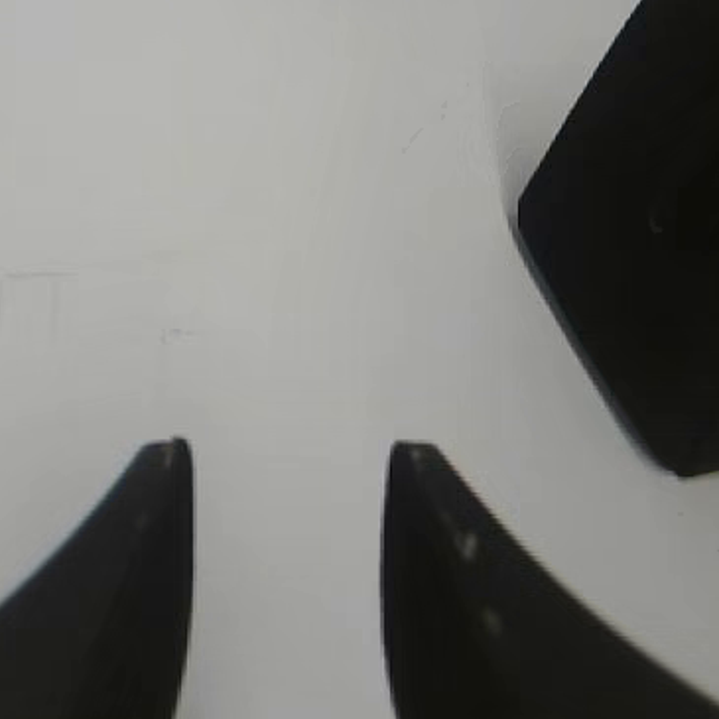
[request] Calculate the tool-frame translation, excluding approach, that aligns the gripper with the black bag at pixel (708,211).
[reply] Right 166 millimetres / down 49 millimetres
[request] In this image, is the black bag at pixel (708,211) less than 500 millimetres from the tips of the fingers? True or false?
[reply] True
